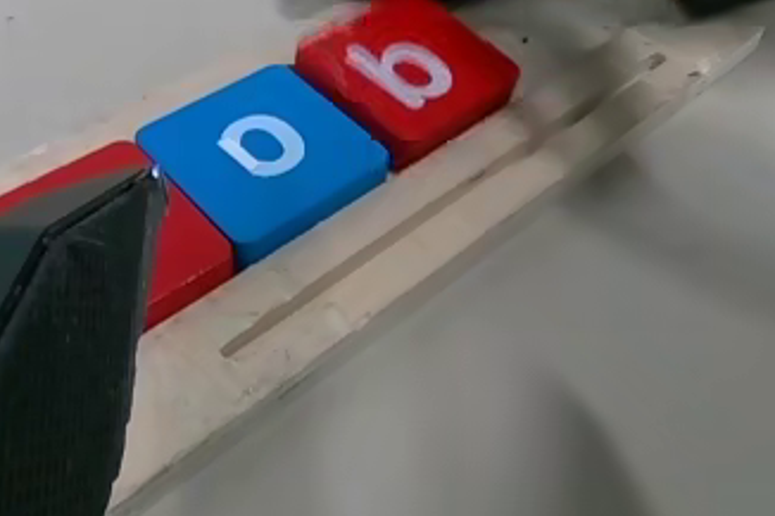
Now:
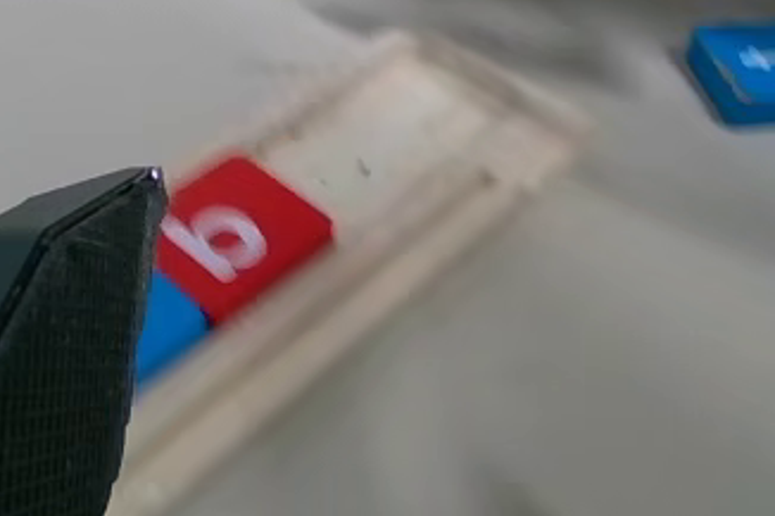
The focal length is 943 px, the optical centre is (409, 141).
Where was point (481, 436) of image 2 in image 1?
[678, 304]
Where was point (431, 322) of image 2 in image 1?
[614, 191]
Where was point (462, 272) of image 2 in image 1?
[641, 147]
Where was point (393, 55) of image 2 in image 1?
out of view
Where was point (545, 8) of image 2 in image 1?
out of view
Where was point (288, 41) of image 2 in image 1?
out of view
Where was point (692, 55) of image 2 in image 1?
out of view
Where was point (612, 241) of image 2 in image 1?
out of view
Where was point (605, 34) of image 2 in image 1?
out of view
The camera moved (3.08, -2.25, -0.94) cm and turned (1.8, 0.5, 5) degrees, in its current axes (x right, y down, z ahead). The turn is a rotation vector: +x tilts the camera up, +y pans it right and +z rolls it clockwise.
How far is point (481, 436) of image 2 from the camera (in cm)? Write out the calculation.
Match in image 1: (678, 304)
Lens distortion: small
With the camera's turn undone = (678, 304) rotated by (-1.8, -0.5, -5) degrees = (685, 310)
Shift in x = 685 - 481 = 204 px
Pixels from centre = 685 - 409 = 276 px
Depth = (focal length * move right - pixels from centre * move ahead) / shift = (943 * 3.08 - 276 * (-0.94)) / 204 = (2904.44 - (-259.44)) / 204 = 3163.88 / 204 = 15.5 cm
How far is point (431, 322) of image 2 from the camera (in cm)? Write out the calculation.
Match in image 1: (614, 191)
Lens distortion: small
With the camera's turn undone = (614, 191) rotated by (-1.8, -0.5, -5) degrees = (611, 203)
Shift in x = 611 - 431 = 180 px
Pixels from centre = 611 - 409 = 202 px
Depth = (focal length * move right - pixels from centre * move ahead) / shift = (943 * 3.08 - 202 * (-0.94)) / 180 = (2904.44 - (-189.88)) / 180 = 3094.32 / 180 = 17.2 cm
